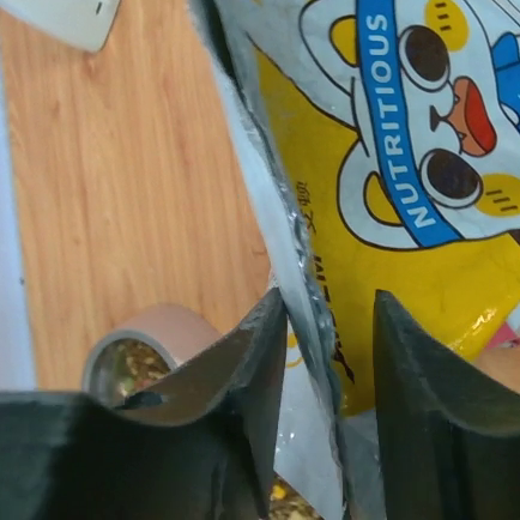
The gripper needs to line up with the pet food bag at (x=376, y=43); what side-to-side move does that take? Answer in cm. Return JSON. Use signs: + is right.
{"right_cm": 1.6}
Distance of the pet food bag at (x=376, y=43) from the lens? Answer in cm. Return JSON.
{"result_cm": 18.7}
